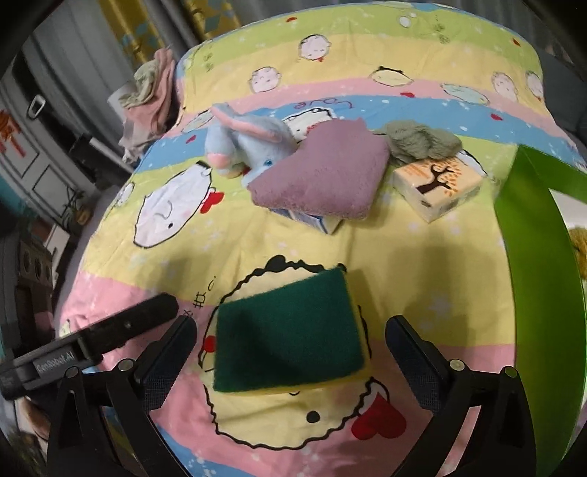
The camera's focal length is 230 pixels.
Q: distance from the tissue pack seen at (437, 187) to the grey-green cloth seen at (422, 141), in centimeters? Digits only.
A: 3.8
Q: Taking 7 cm as the threshold, is the sponge seen at (290, 334) beyond it from the camera? (Y/N)
A: Y
Q: Which is closer: the grey-green cloth seen at (422, 141), pixel (125, 305)?
A: grey-green cloth seen at (422, 141)
Q: So which is further, the printed bedsheet seen at (110, 264) or the blue plush elephant seen at (250, 147)?
A: printed bedsheet
Q: Depth estimate for the purple towel seen at (323, 180), please. I need it in centimeters. Digits only.
A: 15.1
Q: Farther one, pixel (302, 259) or pixel (396, 88)?
A: pixel (396, 88)
Q: ok so the tissue pack seen at (437, 187) and pixel (168, 337), which one is further away from the camera in this shot
A: tissue pack seen at (437, 187)
